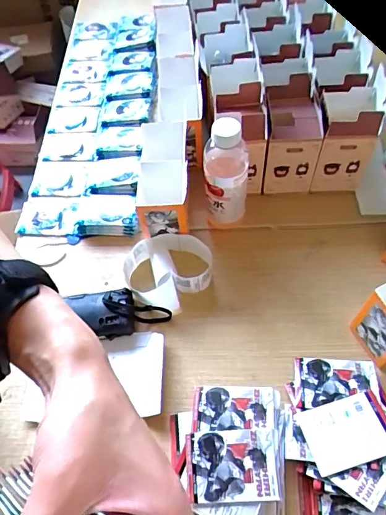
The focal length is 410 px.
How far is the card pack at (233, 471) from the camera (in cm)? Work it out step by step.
Endpoints: (186, 465), (278, 466)
Physical span ≈ 10.8 cm
Span in the image = √((278 - 186)² + (466 - 465)²) = 92 px
Distance = focal length × physical span / span in the image = 410 × 10.8 / 92 = 48.1 cm
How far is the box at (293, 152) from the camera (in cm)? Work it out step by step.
Endpoints: (296, 99), (289, 193)
Physical span ≈ 16.0 cm
Span in the image = √((296 - 289)² + (193 - 99)²) = 94 px
Distance = focal length × physical span / span in the image = 410 × 16.0 / 94 = 69.8 cm
